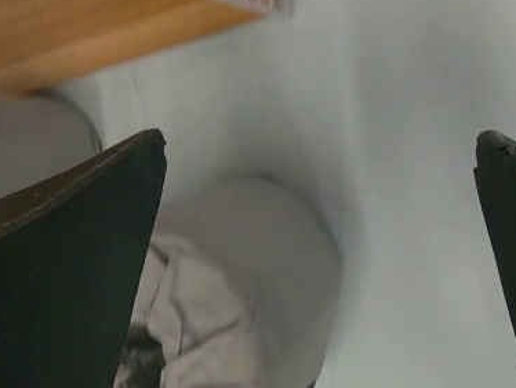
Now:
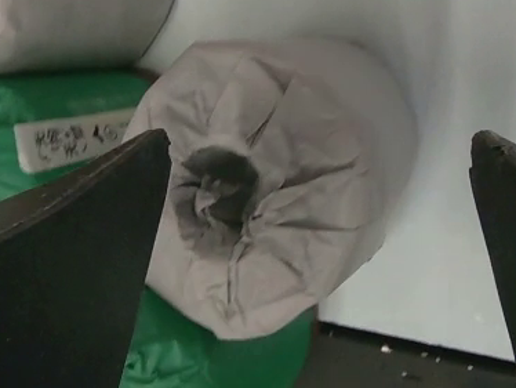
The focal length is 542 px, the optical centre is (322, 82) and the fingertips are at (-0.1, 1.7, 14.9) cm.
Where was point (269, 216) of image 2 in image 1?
[172, 385]
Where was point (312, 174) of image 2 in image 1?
[204, 337]
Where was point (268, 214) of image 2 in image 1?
[170, 384]
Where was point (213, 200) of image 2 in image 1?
[129, 374]
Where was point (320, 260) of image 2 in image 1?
out of view
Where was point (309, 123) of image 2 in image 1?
[193, 290]
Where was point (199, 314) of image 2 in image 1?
out of view
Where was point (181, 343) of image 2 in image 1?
out of view
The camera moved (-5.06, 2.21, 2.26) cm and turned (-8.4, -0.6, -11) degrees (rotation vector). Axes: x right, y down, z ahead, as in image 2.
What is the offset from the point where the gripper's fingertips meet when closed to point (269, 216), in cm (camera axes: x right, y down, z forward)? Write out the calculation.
Match in image 1: (172, 385)
Lens distortion: small
Without the rotation = (172, 385) rotated by (8.4, 0.6, 11) degrees = (143, 257)
Disparity in x = 143 - 269 = -126 px
Pixels from centre = 143 - 322 = -179 px
Depth = (focal length × move right - pixels from centre × move ahead) / disparity = (542 × (-5.06) - (-179) × 2.26) / (-126) = (-2742.52 - (-404.54)) / (-126) = -2337.98 / (-126) = 18.6 cm
Right of the camera = (x - centre x) × depth / focal length = (269 - 322) × 18.6 / 542 = -1.8 cm
Down from the camera = (y - centre y) × depth / focal length = (216 - 82) × 18.6 / 542 = 4.6 cm
Offset = (right, down, depth) - fingertips = (-1.8, 4.6, 18.6) - (-0.1, 1.7, 14.9) = (-1.7, 2.9, 3.7) cm
Would the fingertips close on that exact spot? no
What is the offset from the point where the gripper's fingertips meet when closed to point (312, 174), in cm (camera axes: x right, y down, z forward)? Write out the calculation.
Match in image 1: (204, 337)
Lens distortion: small
Without the rotation = (204, 337) rotated by (8.4, 0.6, 11) degrees = (179, 221)
Disparity in x = 179 - 312 = -133 px
Pixels from centre = 179 - 322 = -143 px
Depth = (focal length × move right - pixels from centre × move ahead) / disparity = (542 × (-5.06) - (-143) × 2.26) / (-133) = (-2742.52 - (-323.18)) / (-133) = -2419.34 / (-133) = 18.2 cm
Right of the camera = (x - centre x) × depth / focal length = (312 - 322) × 18.2 / 542 = -0.3 cm
Down from the camera = (y - centre y) × depth / focal length = (174 - 82) × 18.2 / 542 = 3.1 cm
Offset = (right, down, depth) - fingertips = (-0.3, 3.1, 18.2) - (-0.1, 1.7, 14.9) = (-0.2, 1.4, 3.3) cm
Would the fingertips close on that exact spot? no
